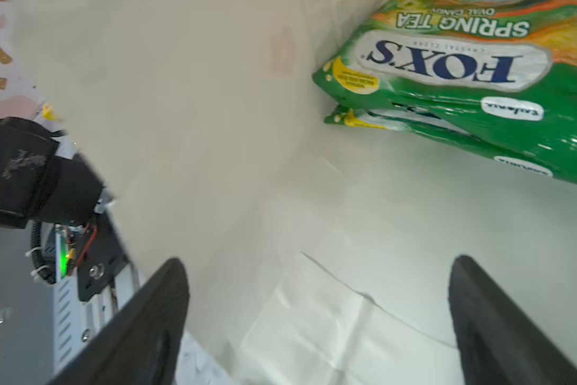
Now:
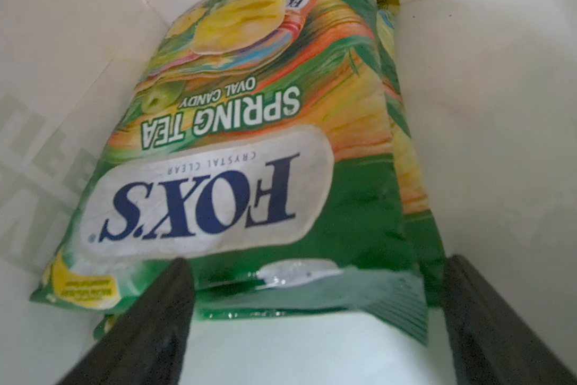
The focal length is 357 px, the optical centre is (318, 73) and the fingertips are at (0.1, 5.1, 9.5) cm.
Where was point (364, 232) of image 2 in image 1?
[563, 104]
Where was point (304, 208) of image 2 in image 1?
[523, 79]
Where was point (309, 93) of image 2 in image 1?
[537, 27]
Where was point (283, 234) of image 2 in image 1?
[504, 87]
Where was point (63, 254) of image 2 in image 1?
[341, 58]
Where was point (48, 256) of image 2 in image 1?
[324, 59]
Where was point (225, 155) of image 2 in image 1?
[460, 45]
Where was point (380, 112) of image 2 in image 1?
out of view
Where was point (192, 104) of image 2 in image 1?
[440, 12]
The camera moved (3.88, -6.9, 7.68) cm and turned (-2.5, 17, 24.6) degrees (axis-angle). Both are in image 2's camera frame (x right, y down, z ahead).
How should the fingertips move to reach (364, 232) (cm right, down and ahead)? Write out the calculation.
Same point in image 1: (563, 104)
Lens distortion: small
With the camera's turn undone = (563, 104) rotated by (2.5, -17, -24.6) degrees = (422, 15)
Disparity in y = 15 − 232 = -217 px
Pixels from centre = 15 − 73 = -58 px
Depth = (focal length × move down − pixels from centre × move ahead) ÷ disparity = (357 × (-6.9) − (-58) × 7.68) ÷ (-217) = (-2463.3 − (-445.44)) ÷ (-217) = -2017.86 ÷ (-217) = 9.3 cm
Right of the camera ≈ 1.2 cm
Down from the camera ≈ 3.9 cm
Offset = (right, down, depth) − fingertips = (1.2, 3.9, 9.3) − (0.1, 5.1, 9.5) = (1.1, -1.2, -0.2) cm
Between the fingers? maybe
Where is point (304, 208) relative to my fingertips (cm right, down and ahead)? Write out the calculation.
Same point in image 1: (523, 79)
Lens distortion: small
With the camera's turn undone = (523, 79) rotated by (2.5, -17, -24.6) degrees = (386, 8)
Disparity in y = 8 − 208 = -200 px
Pixels from centre = 8 − 73 = -65 px
Depth = (focal length × move down − pixels from centre × move ahead) ÷ disparity = (357 × (-6.9) − (-65) × 7.68) ÷ (-200) = (-2463.3 − (-499.2)) ÷ (-200) = -1964.1 ÷ (-200) = 9.8 cm
Right of the camera ≈ -0.4 cm
Down from the camera ≈ 3.5 cm
Offset = (right, down, depth) − fingertips = (-0.4, 3.5, 9.8) − (0.1, 5.1, 9.5) = (-0.5, -1.6, 0.3) cm
Between the fingers? maybe
